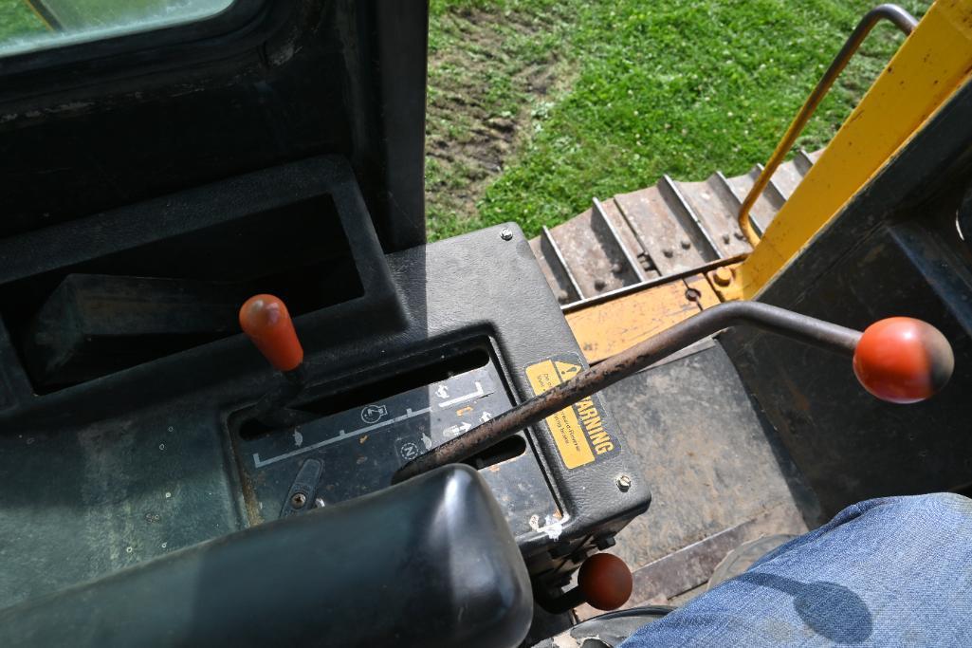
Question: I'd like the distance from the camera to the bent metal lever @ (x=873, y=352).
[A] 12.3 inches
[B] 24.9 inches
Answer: [B]

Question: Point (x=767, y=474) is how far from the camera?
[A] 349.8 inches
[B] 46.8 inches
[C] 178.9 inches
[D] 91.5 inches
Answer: [B]

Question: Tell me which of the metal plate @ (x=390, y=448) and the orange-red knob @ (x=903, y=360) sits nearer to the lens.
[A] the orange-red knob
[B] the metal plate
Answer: [A]

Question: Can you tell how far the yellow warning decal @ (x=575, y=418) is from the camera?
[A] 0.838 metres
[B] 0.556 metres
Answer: [A]

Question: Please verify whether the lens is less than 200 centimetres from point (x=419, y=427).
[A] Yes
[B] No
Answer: [A]

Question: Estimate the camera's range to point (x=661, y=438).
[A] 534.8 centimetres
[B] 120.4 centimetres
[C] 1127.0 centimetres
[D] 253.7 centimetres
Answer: [B]

